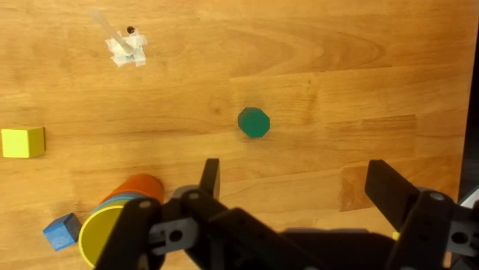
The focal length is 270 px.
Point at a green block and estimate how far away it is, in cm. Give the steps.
Position in the image: (254, 123)
Endpoints: (241, 111), (265, 133)
Apparent span = √((265 − 241)² + (133 − 111)²) = 33 px
True span ≈ 4.5 cm
Depth = focal length × true span ÷ apparent span = 270 × 4.5 ÷ 33 = 36.8 cm
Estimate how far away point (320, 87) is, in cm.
40.6
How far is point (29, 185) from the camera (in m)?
0.369
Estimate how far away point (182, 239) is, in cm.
11.5
